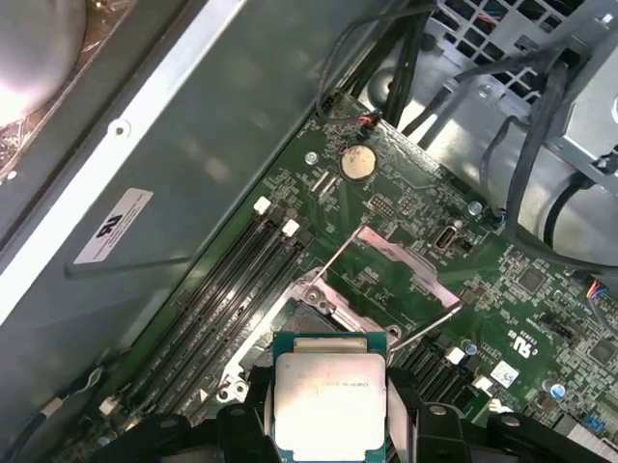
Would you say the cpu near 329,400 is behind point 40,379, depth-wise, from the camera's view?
No.
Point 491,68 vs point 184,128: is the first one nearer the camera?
No.
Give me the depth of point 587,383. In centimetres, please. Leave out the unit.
22.2
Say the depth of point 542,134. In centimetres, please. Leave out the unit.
15.5
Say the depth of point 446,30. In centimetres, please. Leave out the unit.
22.3
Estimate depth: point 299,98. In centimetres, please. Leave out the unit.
19.8
